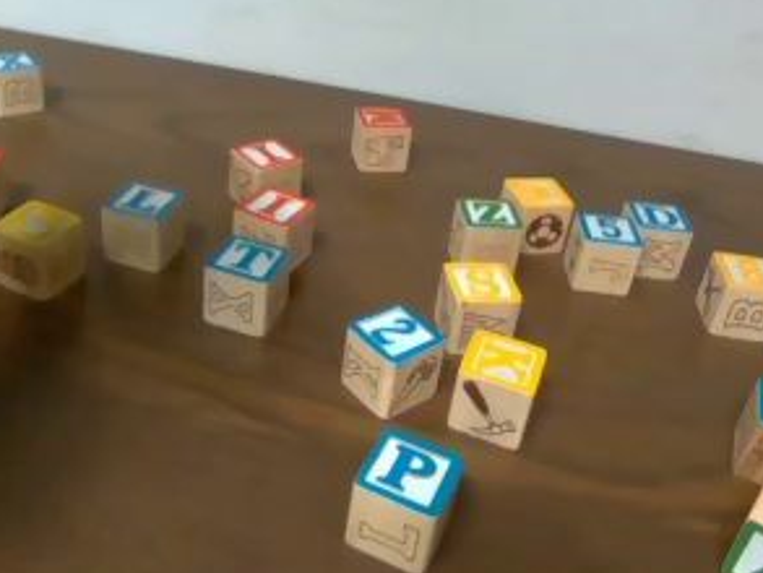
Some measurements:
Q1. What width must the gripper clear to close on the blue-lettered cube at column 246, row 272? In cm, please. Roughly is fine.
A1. Around 4 centimeters across.

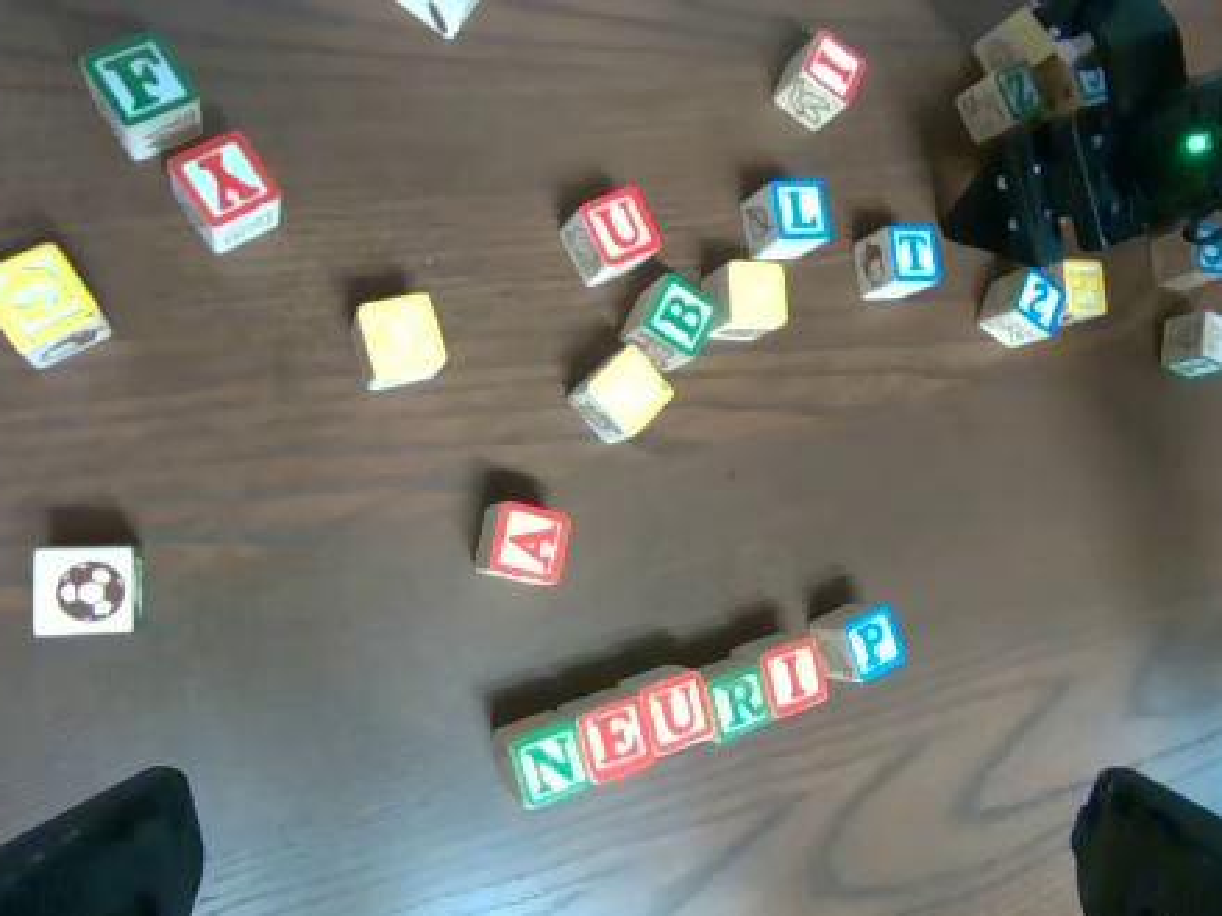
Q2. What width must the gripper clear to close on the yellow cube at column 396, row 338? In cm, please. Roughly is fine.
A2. Around 3 centimeters across.

